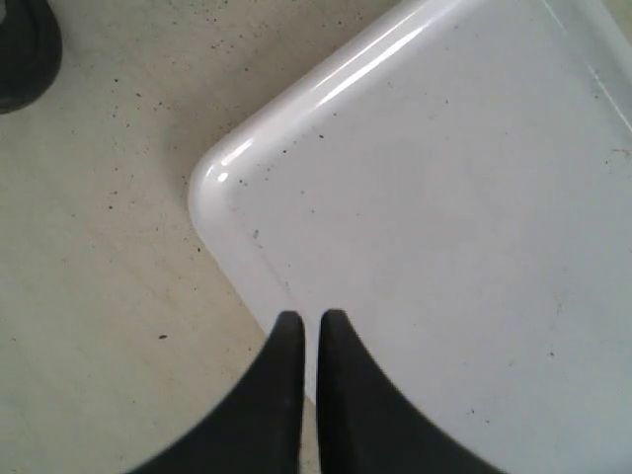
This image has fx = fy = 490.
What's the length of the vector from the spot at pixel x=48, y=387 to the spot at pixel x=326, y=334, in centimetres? 24.2 centimetres
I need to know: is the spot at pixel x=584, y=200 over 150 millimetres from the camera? yes
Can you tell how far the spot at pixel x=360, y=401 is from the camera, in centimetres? 7.8 centimetres
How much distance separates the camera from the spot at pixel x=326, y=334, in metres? 0.103 metres
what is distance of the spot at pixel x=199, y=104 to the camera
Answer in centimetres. 23.9 centimetres
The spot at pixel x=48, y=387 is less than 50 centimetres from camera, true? yes
